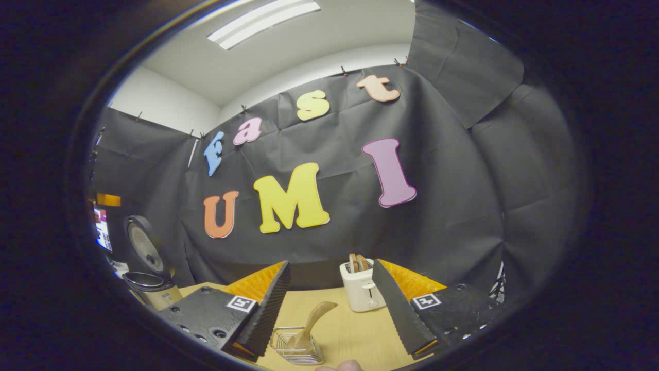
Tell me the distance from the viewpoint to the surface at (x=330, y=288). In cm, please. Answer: 66.0 cm.
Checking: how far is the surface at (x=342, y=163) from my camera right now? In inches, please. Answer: 27.6 in.
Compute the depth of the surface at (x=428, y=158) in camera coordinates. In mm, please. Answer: 595 mm.
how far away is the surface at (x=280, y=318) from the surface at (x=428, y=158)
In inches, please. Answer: 35.2 in.
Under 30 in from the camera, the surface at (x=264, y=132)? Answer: No.
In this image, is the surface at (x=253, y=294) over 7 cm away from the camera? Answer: Yes.
